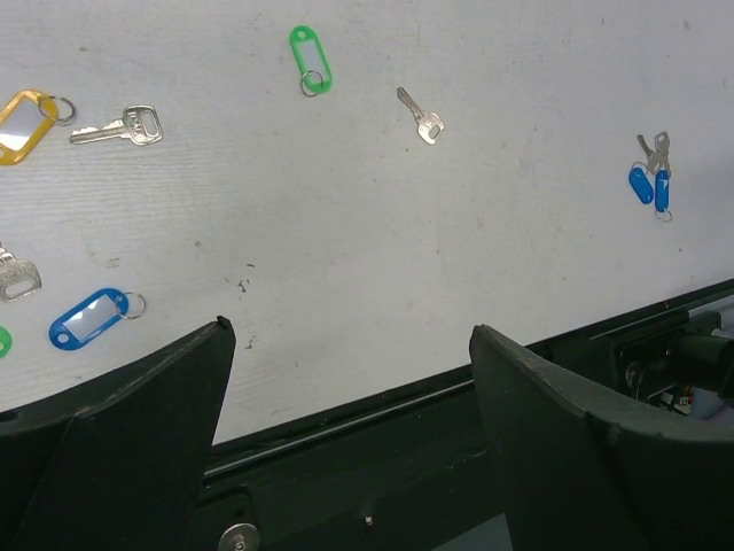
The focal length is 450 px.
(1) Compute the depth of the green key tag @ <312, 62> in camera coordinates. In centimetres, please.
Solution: 33.1cm.
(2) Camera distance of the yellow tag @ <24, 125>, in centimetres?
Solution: 26.0cm.
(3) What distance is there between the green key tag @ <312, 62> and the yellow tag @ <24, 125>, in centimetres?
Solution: 18.9cm.
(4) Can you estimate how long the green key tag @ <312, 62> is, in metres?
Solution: 0.050m.
